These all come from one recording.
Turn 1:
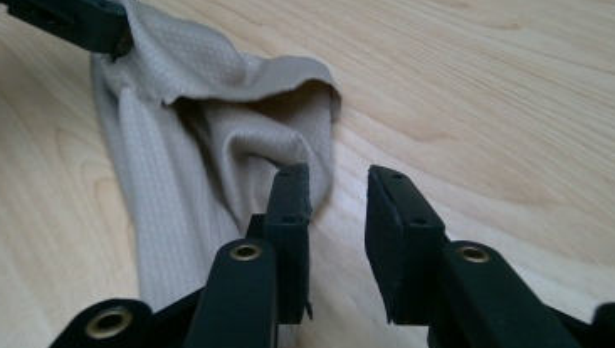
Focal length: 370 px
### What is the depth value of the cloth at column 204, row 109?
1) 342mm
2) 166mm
2

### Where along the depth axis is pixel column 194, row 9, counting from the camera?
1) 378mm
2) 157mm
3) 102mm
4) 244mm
4

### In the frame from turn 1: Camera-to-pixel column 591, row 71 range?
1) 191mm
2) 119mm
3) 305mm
1

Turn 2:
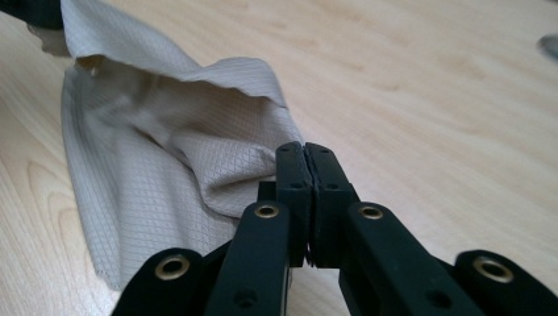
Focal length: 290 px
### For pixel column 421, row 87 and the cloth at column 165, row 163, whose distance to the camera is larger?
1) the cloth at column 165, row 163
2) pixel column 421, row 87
2

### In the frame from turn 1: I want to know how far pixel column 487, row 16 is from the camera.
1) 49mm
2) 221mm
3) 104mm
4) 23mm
2

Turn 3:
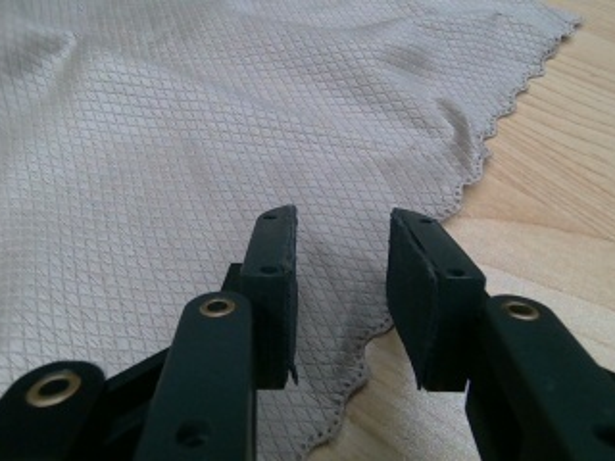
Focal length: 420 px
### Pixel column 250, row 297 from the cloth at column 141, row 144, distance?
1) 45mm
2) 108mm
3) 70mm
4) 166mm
3

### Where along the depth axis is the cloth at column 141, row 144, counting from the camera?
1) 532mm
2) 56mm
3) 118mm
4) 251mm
3

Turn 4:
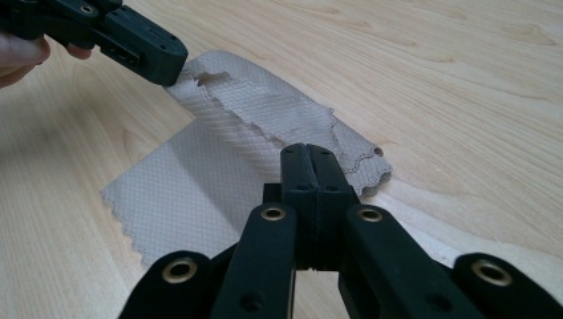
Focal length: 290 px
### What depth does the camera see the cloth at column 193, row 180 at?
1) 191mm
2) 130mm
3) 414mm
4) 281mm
1

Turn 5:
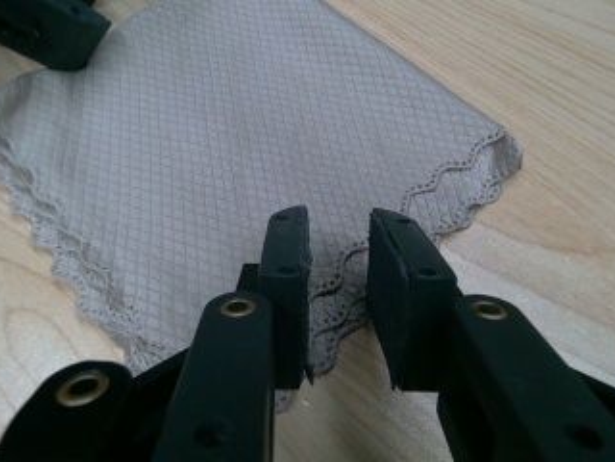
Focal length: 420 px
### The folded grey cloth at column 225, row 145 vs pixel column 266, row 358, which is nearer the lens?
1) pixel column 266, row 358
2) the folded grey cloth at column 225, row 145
1

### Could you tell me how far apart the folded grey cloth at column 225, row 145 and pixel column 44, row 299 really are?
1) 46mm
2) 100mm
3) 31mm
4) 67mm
4

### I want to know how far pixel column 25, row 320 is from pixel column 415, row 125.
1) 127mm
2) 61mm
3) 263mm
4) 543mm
1

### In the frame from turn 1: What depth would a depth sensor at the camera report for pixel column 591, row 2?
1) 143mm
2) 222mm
2

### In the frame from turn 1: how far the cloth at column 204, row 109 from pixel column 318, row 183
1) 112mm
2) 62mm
2

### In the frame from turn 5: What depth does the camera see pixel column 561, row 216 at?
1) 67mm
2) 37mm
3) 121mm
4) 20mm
3

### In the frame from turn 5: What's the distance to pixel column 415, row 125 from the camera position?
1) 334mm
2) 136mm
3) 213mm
2

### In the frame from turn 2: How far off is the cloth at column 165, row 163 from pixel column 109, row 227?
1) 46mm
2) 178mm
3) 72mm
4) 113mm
1

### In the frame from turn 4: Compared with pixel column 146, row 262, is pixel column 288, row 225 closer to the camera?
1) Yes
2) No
1

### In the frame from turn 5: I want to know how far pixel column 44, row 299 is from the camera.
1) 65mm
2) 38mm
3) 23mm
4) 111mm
4

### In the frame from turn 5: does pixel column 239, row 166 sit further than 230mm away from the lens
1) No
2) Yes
1

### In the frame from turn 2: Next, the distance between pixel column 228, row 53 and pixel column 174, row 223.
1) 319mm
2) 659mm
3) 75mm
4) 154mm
4

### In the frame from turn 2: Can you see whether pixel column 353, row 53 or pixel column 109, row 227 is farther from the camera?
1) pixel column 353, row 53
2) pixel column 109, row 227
1

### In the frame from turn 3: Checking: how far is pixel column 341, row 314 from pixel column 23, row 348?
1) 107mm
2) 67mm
2

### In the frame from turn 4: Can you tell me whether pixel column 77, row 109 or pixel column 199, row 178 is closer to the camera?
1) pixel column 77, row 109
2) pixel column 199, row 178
2

